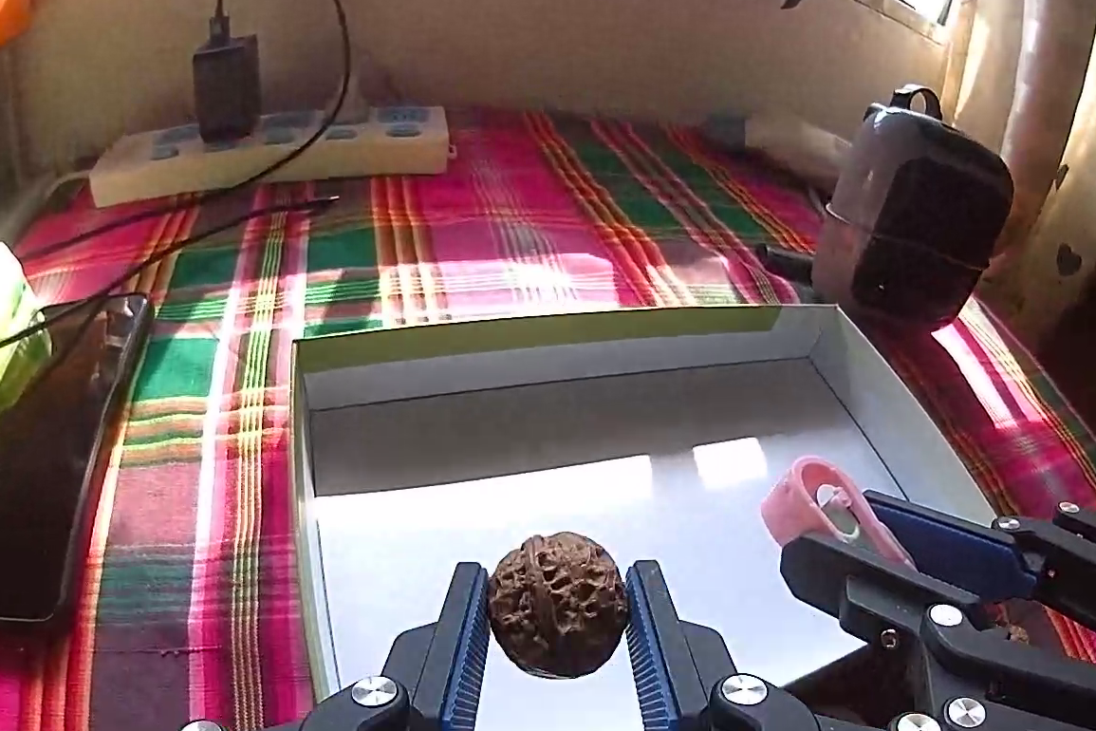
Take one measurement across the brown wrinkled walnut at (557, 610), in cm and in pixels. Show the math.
True span ≈ 3.0 cm
Opposite edges: (557, 533), (557, 679)
Span in the image = 679 - 533 = 146 px
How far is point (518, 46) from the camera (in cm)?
41.7
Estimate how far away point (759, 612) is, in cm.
18.2
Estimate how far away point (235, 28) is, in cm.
32.5
